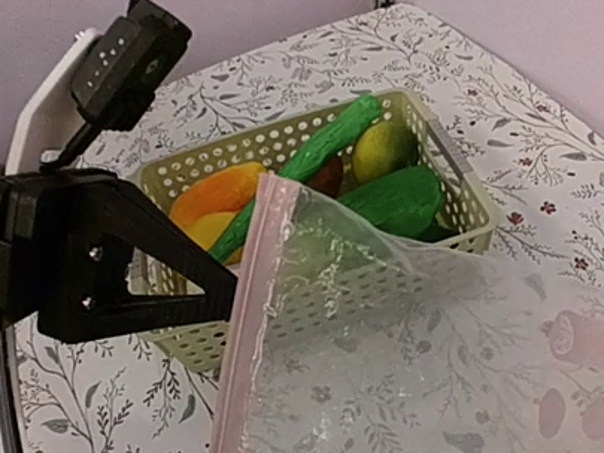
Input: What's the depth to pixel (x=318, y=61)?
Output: 72.5 cm
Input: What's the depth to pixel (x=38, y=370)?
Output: 45.8 cm
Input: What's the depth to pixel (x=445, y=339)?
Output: 40.3 cm
